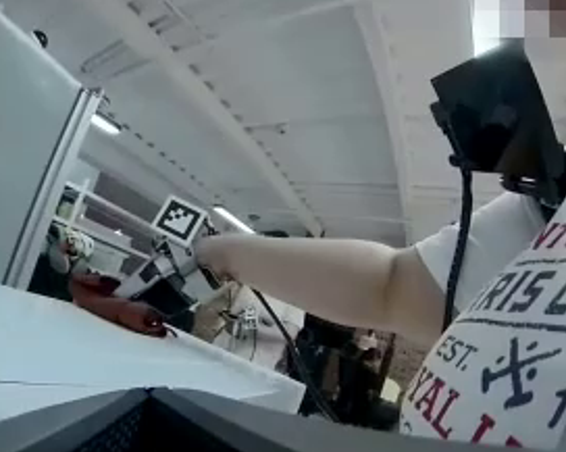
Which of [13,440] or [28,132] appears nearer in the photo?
[13,440]

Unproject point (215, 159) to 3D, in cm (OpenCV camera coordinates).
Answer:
(-85.1, -89.3, 412.4)

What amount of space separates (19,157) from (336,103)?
8.688 ft

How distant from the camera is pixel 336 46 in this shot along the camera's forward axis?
218.7 centimetres

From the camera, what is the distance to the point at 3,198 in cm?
45.3

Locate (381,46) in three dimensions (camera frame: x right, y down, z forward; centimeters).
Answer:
(65.4, -104.7, 189.6)

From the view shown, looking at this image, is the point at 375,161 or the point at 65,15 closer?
the point at 65,15

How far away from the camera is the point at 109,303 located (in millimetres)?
397

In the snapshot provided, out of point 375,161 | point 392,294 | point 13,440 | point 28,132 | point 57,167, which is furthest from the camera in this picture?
point 375,161

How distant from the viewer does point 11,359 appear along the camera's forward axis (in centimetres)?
12.0

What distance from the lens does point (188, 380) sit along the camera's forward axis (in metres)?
0.244

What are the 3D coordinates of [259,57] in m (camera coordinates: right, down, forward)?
(-0.109, -1.299, 2.368)

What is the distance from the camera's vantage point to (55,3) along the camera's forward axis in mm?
1732

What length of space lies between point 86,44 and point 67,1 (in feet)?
1.726

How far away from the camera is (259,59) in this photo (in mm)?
2387

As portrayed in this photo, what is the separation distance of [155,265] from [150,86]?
2.968 metres

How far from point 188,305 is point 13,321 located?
0.291m

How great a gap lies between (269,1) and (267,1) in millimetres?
13

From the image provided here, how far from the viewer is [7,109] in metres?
0.437

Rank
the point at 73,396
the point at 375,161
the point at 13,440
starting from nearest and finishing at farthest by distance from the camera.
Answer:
the point at 13,440
the point at 73,396
the point at 375,161

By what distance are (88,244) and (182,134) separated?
220.9cm

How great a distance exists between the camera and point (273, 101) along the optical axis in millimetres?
2872

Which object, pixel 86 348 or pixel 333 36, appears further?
pixel 333 36
